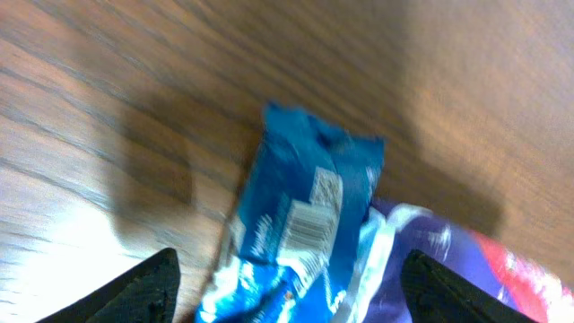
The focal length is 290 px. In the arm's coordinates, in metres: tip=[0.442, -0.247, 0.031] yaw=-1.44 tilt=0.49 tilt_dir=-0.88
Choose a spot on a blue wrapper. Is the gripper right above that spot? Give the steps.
Blue wrapper: at (282, 276)
Where the gripper would land: (280, 258)
Gap right in the picture ≈ 0.003 m
Gap up in the picture ≈ -0.010 m
Picture right, in the arm's axes = (cos(yaw), sin(yaw)) = (cos(-1.44), sin(-1.44)) = (0.130, -0.991)
Picture up, in the arm's axes = (-sin(yaw), cos(yaw)) = (0.991, 0.130)
Move = gap right * picture right + gap up * picture up = 0.003 * (0.130, -0.991) + (-0.010) * (0.991, 0.130) = (-0.010, -0.004) m
New position = tip + move = (0.442, -0.247) + (-0.010, -0.004) = (0.432, -0.251) m
Distance to move = sqrt((-0.010)^2 + (-0.004)^2) = 0.011 m
Lined up (within 0.02 m)? 0.011 < 0.02, so yes
